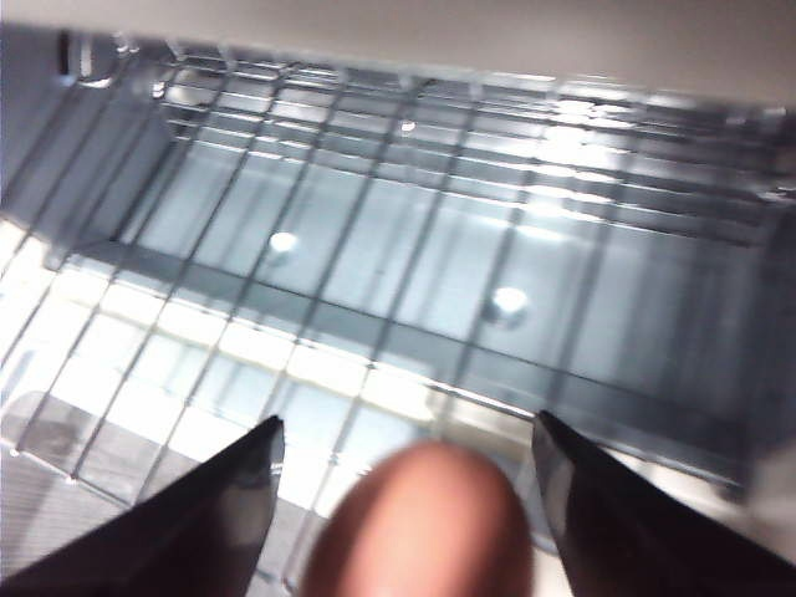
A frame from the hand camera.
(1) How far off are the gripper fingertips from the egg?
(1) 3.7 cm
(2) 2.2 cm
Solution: (2)
